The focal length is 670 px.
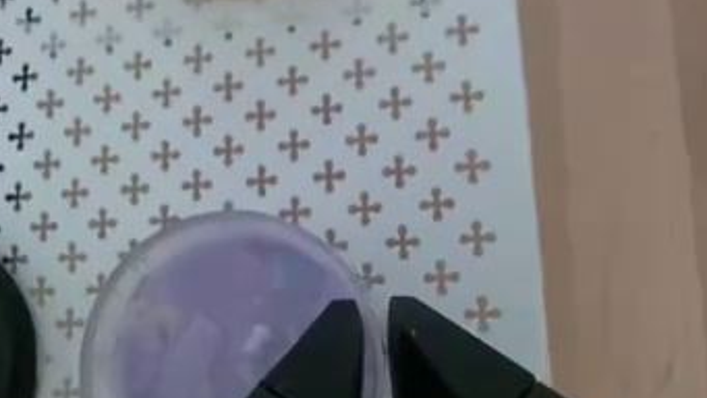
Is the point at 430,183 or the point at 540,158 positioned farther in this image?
the point at 540,158

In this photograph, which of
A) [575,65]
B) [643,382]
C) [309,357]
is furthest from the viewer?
[575,65]

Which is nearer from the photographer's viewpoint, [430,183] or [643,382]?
[430,183]

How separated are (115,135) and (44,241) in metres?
0.030

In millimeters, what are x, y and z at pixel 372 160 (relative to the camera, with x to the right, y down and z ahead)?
(4, -8, 146)

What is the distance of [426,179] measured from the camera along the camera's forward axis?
0.472ft

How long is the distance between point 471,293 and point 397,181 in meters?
0.028

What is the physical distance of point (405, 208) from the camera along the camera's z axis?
5.64 inches

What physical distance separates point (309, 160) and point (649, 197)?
0.175 meters

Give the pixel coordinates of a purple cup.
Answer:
(187, 332)

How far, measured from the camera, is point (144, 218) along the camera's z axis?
0.150m

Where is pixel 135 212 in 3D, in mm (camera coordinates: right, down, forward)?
(-50, 3, 151)

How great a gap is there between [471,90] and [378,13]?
0.090 ft

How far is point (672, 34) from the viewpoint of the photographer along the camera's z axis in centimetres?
28.1

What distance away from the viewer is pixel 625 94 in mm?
279

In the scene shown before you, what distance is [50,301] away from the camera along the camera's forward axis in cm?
14.9

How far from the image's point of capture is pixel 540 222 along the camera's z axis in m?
0.273

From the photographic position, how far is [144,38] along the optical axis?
15.8cm
